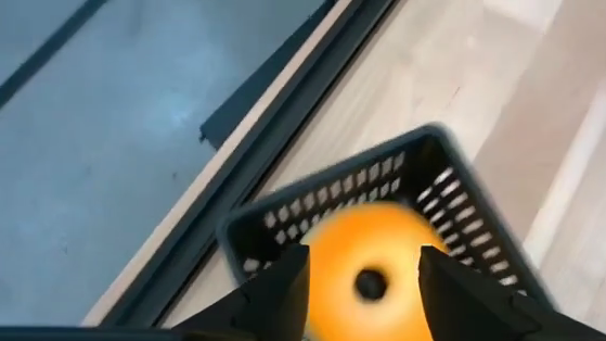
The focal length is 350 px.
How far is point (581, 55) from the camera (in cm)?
24.0
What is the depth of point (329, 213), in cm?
18.8
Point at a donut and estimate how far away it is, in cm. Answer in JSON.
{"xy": [366, 327], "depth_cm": 14.4}
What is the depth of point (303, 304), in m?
0.090
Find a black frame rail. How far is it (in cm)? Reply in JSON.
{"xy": [145, 303], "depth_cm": 18.6}
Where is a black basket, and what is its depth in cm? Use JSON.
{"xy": [410, 172], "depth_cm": 18.8}
